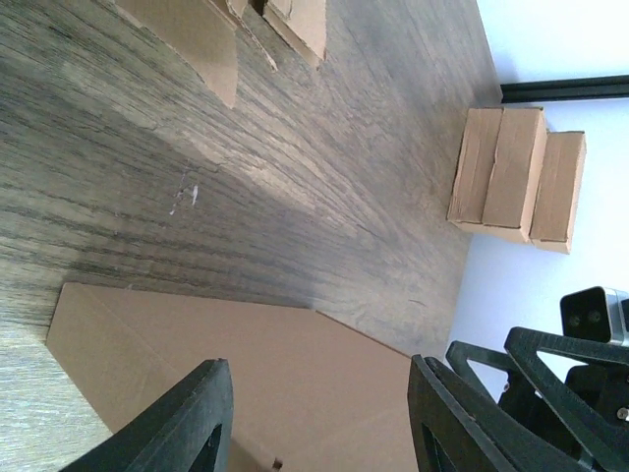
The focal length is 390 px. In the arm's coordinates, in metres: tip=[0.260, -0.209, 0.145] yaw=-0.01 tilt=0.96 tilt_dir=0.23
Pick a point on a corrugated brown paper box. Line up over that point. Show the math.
Corrugated brown paper box: at (200, 29)
Where the gripper would land: (74, 275)
Gap right in the image: about 0.064 m
Gap up in the image: about 0.113 m
Image right, in the arm's axes = (cos(yaw), sin(yaw)) = (cos(-0.01), sin(-0.01)) = (1.000, -0.010)
Image up, in the arm's axes = (-sin(yaw), cos(yaw)) = (0.010, 1.000)
Move = gap right * image right + gap up * image up = 0.064 * (1.000, -0.010) + 0.113 * (0.010, 1.000) = (0.065, 0.112) m
Target = tip + move = (0.260, -0.209) + (0.065, 0.112) = (0.325, -0.097) m
Length of the move = sqrt(0.065^2 + 0.112^2) = 0.129 m
Lined up before the move (within 0.02 m)? 0.129 >= 0.02, so no
